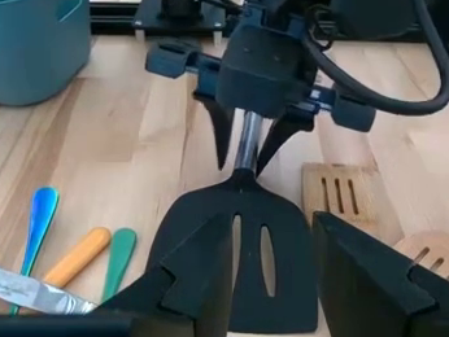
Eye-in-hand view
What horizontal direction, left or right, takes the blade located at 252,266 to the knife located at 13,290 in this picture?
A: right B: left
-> B
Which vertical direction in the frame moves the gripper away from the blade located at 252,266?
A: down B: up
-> B
